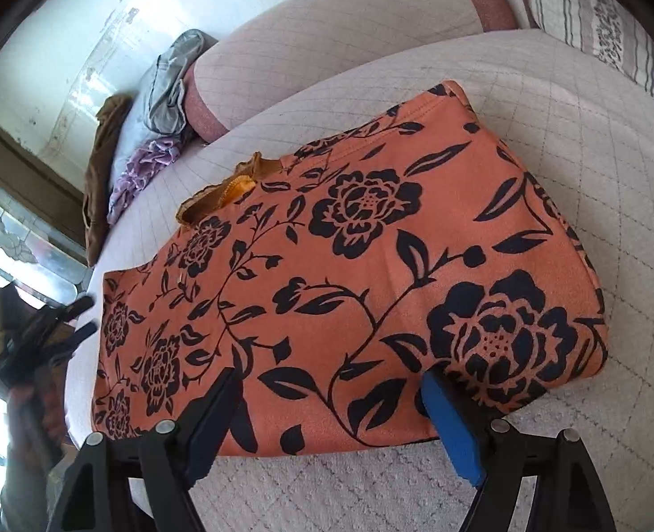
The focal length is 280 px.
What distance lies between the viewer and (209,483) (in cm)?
16.1

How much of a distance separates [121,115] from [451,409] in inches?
37.85

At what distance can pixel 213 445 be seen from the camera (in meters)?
0.071

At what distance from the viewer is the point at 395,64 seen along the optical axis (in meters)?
0.343

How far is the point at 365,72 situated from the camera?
1.198 feet

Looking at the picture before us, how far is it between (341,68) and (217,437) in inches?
23.47

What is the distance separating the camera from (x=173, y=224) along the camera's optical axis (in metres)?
0.407

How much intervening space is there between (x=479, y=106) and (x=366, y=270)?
9.96 inches

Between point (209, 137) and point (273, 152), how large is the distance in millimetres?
329

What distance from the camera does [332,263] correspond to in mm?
150

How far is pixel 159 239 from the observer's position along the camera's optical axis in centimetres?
41.1

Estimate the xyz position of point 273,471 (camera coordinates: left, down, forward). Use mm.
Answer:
(37, 141, 147)

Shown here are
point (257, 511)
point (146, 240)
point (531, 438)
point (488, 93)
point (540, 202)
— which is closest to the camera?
point (531, 438)

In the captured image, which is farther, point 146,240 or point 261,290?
point 146,240

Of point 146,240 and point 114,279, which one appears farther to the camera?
point 146,240

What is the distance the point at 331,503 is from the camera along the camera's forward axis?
12.2cm

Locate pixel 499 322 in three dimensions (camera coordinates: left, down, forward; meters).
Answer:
(-0.070, 0.022, 0.094)

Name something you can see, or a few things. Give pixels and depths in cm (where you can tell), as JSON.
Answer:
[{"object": "pale quilted cushion", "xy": [592, 158]}, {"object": "patterned glass window", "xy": [8, 234]}, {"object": "orange floral garment", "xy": [347, 266], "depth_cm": 14.4}]
